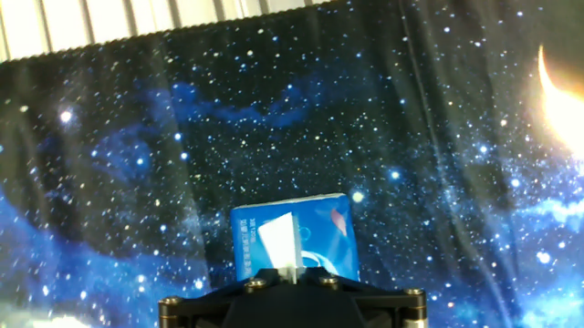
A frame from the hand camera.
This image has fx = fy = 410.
Point (378,78) has a depth from the camera of 36.2 cm.
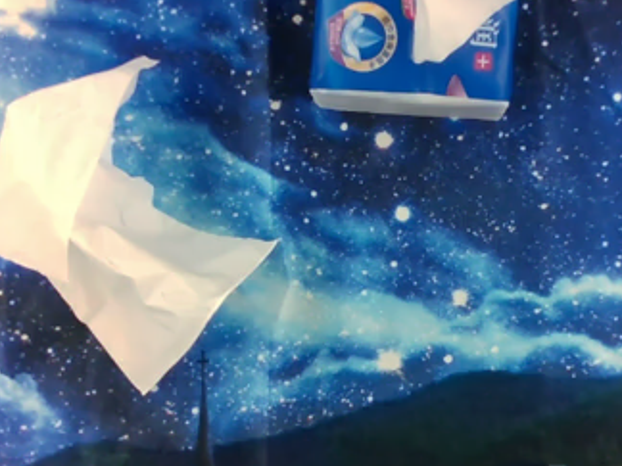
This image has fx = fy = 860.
Point (102,325) has a depth from the camera of 44.6 cm.
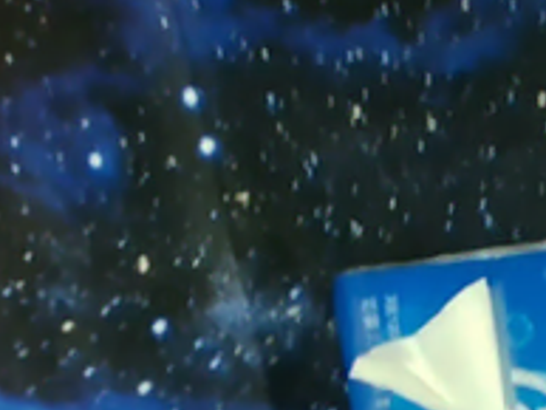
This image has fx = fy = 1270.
Point (12,236) has a depth from the camera of 46.8 cm.
